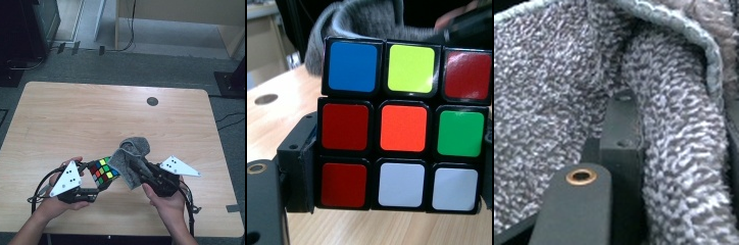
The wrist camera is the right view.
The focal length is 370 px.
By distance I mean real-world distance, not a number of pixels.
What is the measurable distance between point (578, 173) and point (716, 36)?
0.147ft

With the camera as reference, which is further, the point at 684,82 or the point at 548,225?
the point at 684,82

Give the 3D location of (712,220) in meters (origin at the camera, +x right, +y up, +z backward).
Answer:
(0.018, -0.018, -0.066)

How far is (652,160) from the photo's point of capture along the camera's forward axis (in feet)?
0.25

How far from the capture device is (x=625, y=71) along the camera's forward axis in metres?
0.09

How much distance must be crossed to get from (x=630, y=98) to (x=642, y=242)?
1.37 inches

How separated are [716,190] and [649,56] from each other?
3.6 centimetres

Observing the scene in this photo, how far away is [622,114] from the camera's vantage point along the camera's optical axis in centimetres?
8.6

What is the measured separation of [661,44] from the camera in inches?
3.40

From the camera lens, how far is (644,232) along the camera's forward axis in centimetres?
7.8

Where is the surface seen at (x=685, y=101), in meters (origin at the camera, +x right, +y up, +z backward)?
(0.016, 0.005, -0.080)

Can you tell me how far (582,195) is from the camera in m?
0.07

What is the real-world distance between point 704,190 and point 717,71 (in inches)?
1.15

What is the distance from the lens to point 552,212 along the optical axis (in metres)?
0.06

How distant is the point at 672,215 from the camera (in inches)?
2.73

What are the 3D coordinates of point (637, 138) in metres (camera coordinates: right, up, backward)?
(0.005, -0.003, -0.078)

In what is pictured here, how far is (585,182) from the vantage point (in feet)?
0.23

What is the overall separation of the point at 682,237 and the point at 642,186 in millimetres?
15

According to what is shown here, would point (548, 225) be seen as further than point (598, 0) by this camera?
No
